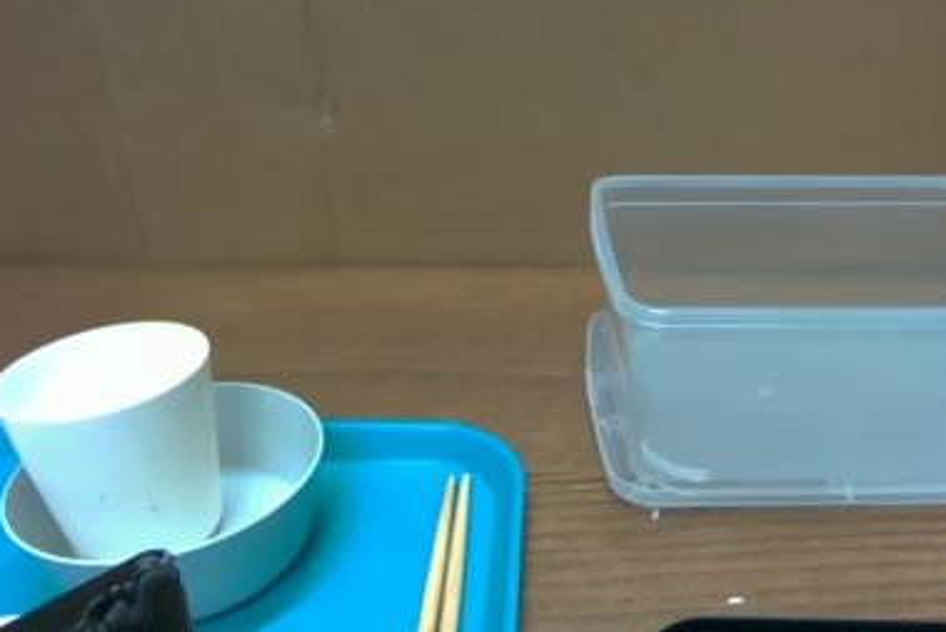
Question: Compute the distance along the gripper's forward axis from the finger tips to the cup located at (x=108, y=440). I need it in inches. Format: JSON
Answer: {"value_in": 6.7}

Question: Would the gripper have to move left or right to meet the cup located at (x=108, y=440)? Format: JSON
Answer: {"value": "left"}

